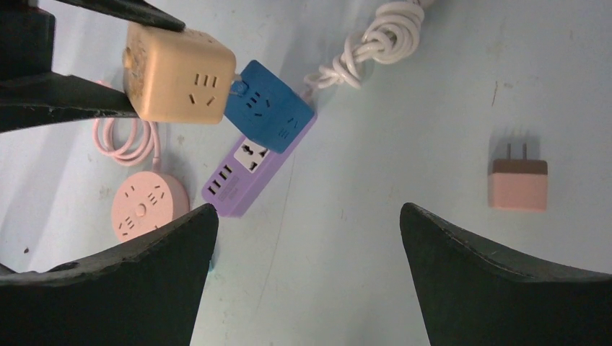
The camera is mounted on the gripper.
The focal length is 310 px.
1. With y measured upward from the image's bottom edge, which of the purple power strip or the beige cube @ (179, 65) comes first when sorting by y ascending?
the purple power strip
2. If the purple power strip gets picked up only if it is not farther from the camera than the beige cube @ (179, 65), does the purple power strip get picked up?
no
